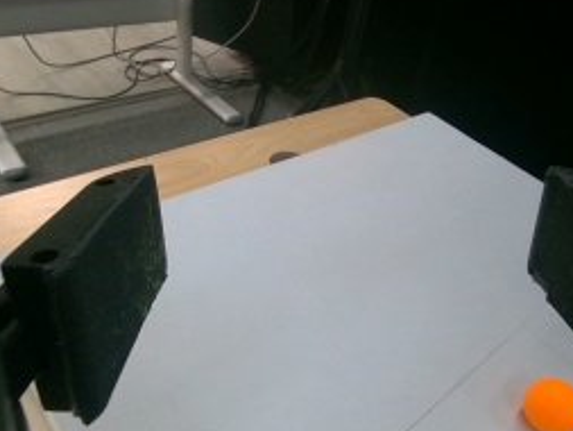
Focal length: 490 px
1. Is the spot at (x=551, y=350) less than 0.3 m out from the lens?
no
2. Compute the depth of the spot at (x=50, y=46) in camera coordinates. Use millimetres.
around 2291 mm
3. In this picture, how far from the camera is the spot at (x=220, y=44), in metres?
around 2.130 m
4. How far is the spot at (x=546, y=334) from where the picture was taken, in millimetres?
around 417 mm
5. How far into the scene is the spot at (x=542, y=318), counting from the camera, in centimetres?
around 43.0 cm
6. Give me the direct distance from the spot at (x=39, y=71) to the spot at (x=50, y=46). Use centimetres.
around 25.5 cm
